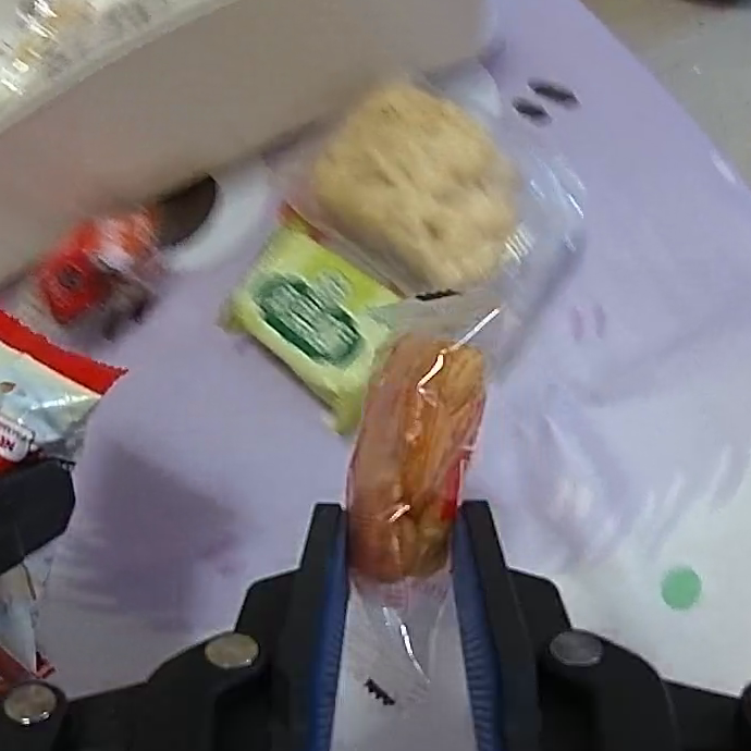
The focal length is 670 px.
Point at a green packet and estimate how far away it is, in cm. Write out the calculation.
Location: (302, 299)
Edges: (289, 367), (356, 268)
Apparent size = √((356 - 289)² + (367 - 268)²) = 120 px
Real size ≈ 3.9 cm
Depth = focal length · real size / apparent size = 670 · 3.9 / 120 = 21.8 cm
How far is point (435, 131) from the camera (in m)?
0.212
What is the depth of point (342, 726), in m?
0.181
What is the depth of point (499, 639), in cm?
8.1
